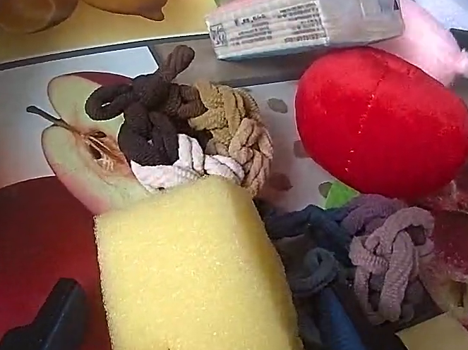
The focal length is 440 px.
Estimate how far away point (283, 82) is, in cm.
19.9
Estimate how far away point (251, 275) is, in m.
0.095
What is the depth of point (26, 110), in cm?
15.8
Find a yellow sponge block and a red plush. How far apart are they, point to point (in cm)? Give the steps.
Yellow sponge block: pixel (200, 315), depth ~ 9.3 cm
Red plush: pixel (389, 130), depth ~ 12.9 cm
Offset in the image plane ~ 7.6 cm
Depth offset = 12.9 - 9.3 = 3.6 cm
Straight-line distance = sqrt(offset in the image plane**2 + depth offset**2) = sqrt(7.6**2 + 3.6**2) = 8.4 cm
